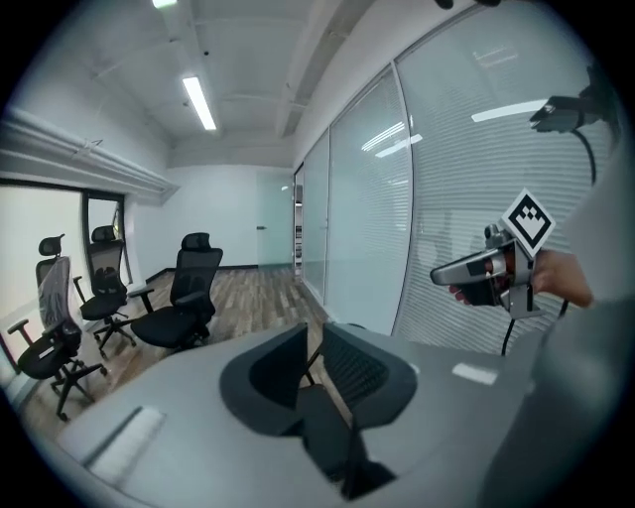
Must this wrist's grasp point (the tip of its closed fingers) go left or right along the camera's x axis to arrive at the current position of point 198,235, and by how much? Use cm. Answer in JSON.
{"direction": "left", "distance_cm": 102.9}

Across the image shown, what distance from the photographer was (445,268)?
17.0 cm

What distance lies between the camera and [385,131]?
752mm

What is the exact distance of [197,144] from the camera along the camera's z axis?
91.18 inches

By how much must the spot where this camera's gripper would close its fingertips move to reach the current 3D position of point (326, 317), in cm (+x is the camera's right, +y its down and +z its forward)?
(12.8, 71.1, 157.3)

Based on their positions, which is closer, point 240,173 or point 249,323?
point 249,323

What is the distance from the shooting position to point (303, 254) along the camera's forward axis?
2.66m

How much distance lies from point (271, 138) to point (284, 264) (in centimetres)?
297.3

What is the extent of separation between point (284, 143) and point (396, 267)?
359.7 cm

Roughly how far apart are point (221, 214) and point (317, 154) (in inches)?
91.31

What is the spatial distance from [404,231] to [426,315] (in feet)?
1.49

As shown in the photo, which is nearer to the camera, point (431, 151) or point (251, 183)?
point (431, 151)

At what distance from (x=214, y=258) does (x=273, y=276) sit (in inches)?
72.25

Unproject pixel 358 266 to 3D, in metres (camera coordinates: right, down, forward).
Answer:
(0.350, 0.104, 1.179)

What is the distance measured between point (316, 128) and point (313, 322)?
255.0 cm

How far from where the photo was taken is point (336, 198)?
1.43 meters

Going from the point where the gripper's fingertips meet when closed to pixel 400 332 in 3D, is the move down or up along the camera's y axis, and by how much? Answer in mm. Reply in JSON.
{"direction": "down", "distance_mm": 434}

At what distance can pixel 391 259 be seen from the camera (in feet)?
2.79

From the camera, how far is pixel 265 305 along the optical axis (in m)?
1.86

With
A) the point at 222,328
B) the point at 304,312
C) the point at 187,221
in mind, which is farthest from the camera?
the point at 187,221

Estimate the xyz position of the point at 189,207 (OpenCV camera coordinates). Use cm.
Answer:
(-268.3, -97.5, 254.0)

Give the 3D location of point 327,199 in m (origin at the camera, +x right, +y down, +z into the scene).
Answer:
(0.140, -0.602, 1.609)

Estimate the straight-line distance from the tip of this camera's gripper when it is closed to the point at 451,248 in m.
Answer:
0.70

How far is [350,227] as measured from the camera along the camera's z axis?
125.3 centimetres

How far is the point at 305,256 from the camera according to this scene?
2.56m

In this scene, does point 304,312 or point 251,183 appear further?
point 251,183

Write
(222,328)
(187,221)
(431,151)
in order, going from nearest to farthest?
1. (431,151)
2. (222,328)
3. (187,221)
